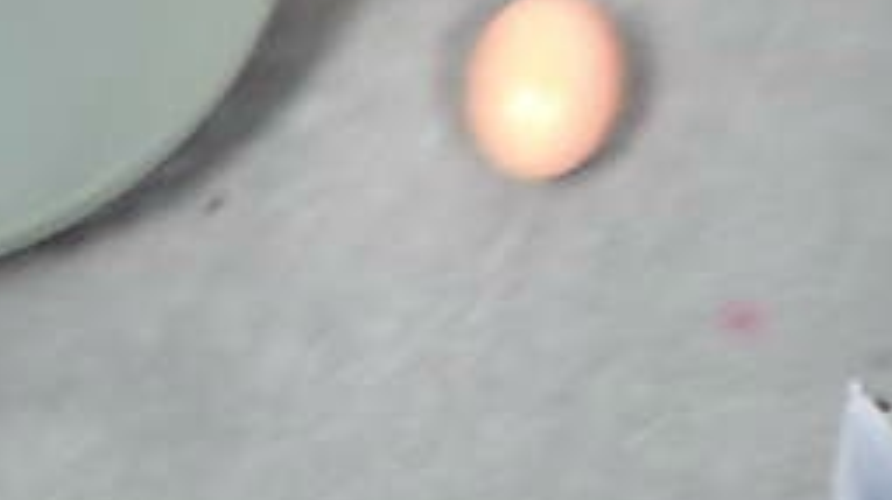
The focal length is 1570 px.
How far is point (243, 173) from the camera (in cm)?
48.4
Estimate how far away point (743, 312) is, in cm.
43.0
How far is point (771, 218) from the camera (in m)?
0.443
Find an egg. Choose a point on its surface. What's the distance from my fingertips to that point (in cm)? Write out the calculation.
Where the fingertips would meet: at (334, 432), depth ≈ 13.4 cm
Egg: at (543, 89), depth ≈ 44.0 cm
Ahead = object depth − fingertip depth = 44.0 − 13.4 = 30.6 cm
Right of the fingertips ≈ 5.8 cm
Down from the fingertips ≈ -3.7 cm
Distance = √(ahead² + right² + down²) = √(30.6² + 5.8² + (-3.7)²) = 31.4 cm
